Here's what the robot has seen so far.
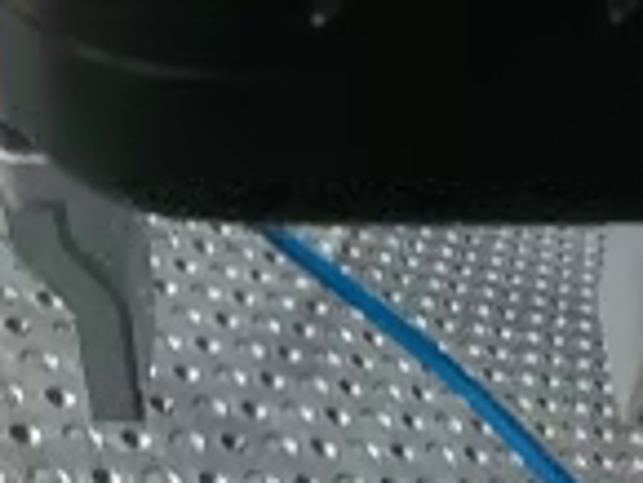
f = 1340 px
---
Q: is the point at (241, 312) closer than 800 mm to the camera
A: Yep.
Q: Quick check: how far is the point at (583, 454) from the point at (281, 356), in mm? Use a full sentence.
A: The actual distance between the point at (583, 454) and the point at (281, 356) is close to 104 mm.
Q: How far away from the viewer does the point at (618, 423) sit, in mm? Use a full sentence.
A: From the viewpoint of this photo, the point at (618, 423) is 446 mm away.
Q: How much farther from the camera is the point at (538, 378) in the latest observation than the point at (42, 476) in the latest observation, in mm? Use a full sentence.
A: With the point at (42, 476) in the latest observation set to zero depth, the point at (538, 378) in the latest observation sits at 169 mm.
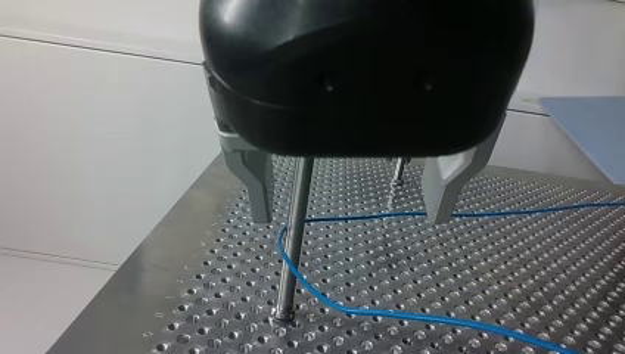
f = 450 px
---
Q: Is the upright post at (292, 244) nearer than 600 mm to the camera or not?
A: Yep.
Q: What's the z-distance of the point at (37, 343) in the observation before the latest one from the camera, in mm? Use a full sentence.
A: Seen from the camera, the point at (37, 343) in the observation before the latest one lies at a depth of 322 mm.
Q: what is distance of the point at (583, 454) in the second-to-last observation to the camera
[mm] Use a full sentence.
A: Relative to the camera, the point at (583, 454) in the second-to-last observation sits at a depth of 412 mm.
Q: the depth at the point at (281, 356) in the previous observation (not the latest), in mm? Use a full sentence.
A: Looking through the camera, the point at (281, 356) in the previous observation (not the latest) is about 375 mm away.
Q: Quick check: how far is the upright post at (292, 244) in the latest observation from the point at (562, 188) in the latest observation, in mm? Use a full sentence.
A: The distance separating the upright post at (292, 244) in the latest observation and the point at (562, 188) in the latest observation is roughly 573 mm.
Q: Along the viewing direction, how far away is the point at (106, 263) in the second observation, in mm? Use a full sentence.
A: The picture puts the point at (106, 263) in the second observation at a depth of 1452 mm.
